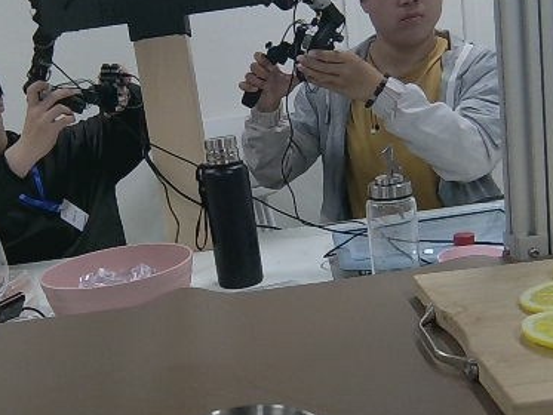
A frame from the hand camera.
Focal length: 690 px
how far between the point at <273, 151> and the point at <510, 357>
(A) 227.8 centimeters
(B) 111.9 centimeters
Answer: (B)
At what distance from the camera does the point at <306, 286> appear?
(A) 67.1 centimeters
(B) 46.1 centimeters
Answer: (A)
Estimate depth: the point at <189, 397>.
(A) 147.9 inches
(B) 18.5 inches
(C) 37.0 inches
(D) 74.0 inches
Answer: (B)
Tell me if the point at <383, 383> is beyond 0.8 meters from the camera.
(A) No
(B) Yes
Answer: (A)
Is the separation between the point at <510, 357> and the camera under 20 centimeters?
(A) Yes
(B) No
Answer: (B)
